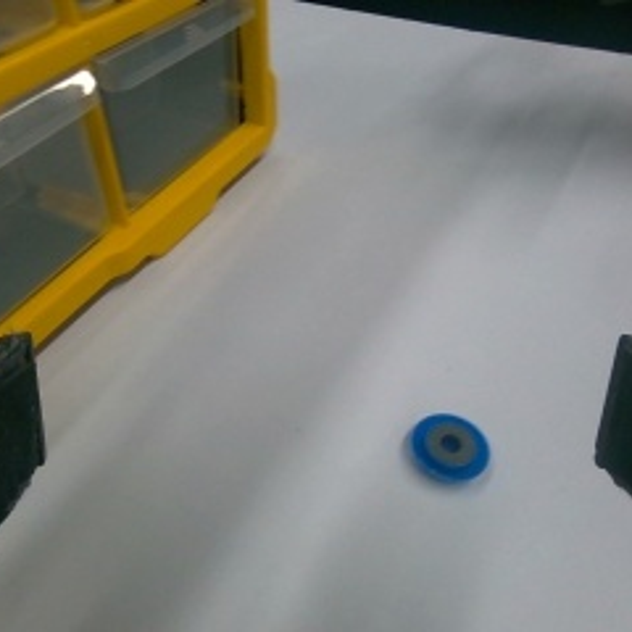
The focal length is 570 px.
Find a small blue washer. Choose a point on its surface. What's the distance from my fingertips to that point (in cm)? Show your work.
Where the fingertips would meet: pixel (317, 354), depth ≈ 11.4 cm
Small blue washer: pixel (451, 446), depth ≈ 21.9 cm
Ahead = object depth - fingertip depth = 21.9 - 11.4 = 10.5 cm
Right of the fingertips ≈ 6.1 cm
Down from the fingertips ≈ 4.2 cm
Straight-line distance = √(ahead² + right² + down²) = √(10.5² + 6.1² + 4.2²) = 12.8 cm
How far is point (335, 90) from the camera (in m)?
0.447
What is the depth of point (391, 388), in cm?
24.6
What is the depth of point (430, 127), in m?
0.402
